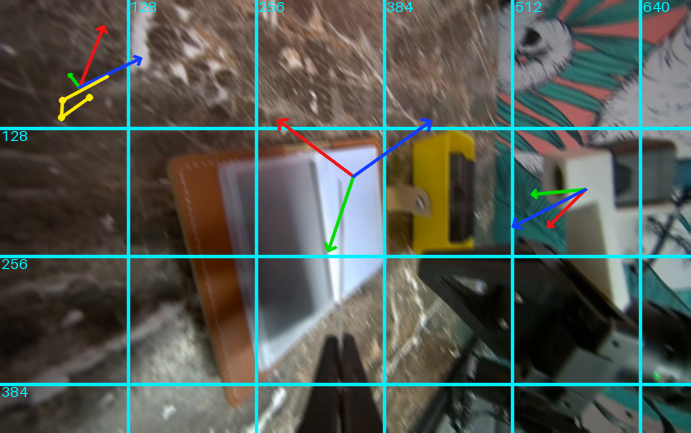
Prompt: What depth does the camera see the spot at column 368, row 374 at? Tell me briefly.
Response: Looks like 22 centimetres.

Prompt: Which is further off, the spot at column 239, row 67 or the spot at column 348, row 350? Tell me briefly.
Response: The spot at column 239, row 67, I'd say.

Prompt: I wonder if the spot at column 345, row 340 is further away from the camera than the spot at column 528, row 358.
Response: No.

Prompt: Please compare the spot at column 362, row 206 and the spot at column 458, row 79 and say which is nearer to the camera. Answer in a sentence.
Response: The spot at column 362, row 206 is in front.

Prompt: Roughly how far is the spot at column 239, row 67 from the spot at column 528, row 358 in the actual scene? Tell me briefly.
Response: About 23 centimetres.

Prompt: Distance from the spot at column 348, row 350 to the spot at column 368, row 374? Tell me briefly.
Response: 16 centimetres

